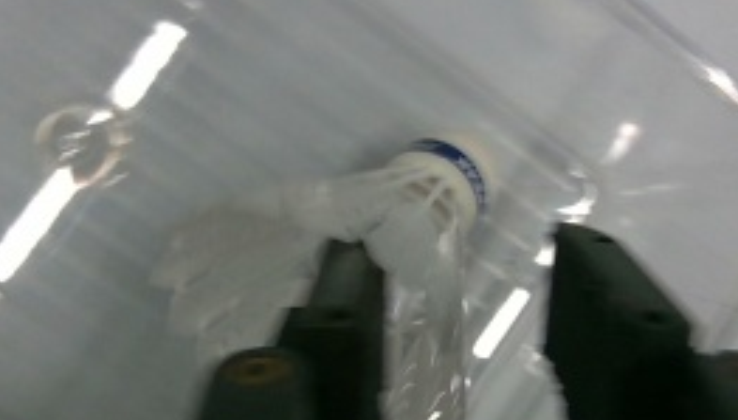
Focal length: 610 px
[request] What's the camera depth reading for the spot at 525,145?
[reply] 175mm
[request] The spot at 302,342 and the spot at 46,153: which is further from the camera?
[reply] The spot at 46,153
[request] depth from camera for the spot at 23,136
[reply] 167mm
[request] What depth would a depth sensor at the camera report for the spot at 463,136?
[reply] 174mm
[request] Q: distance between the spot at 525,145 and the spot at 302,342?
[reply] 116mm
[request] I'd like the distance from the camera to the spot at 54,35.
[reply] 168mm
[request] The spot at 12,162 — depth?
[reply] 167mm
